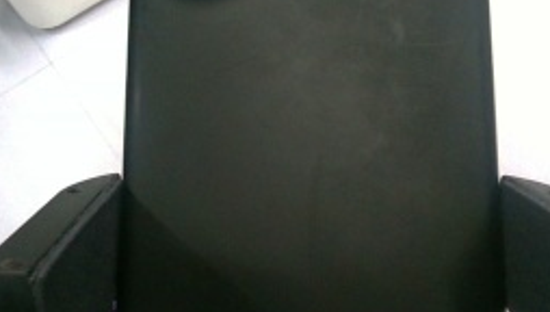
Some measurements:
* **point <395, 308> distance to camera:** 0.081 metres
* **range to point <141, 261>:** 0.078 metres
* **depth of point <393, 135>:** 0.083 metres
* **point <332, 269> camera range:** 0.080 metres
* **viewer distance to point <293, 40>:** 0.084 metres
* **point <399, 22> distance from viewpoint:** 0.085 metres
